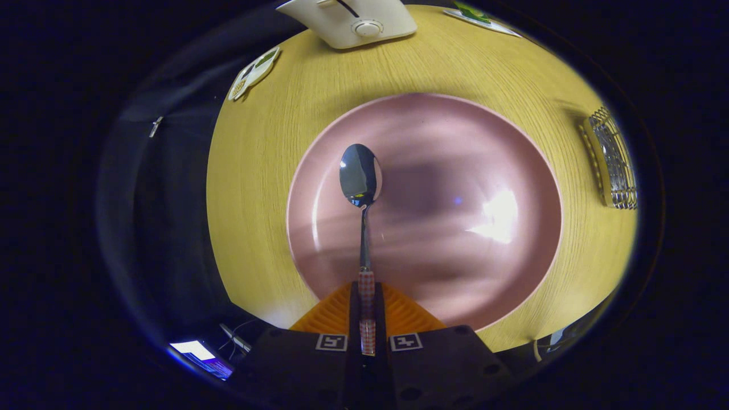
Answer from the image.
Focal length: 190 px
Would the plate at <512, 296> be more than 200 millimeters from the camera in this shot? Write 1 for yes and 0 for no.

0

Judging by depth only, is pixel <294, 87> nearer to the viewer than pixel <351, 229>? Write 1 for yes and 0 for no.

0

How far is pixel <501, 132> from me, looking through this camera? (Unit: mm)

97 millimeters

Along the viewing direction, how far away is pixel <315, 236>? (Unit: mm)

158 millimeters

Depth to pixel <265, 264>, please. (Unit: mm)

214 millimeters

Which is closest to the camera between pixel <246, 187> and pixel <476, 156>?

pixel <476, 156>

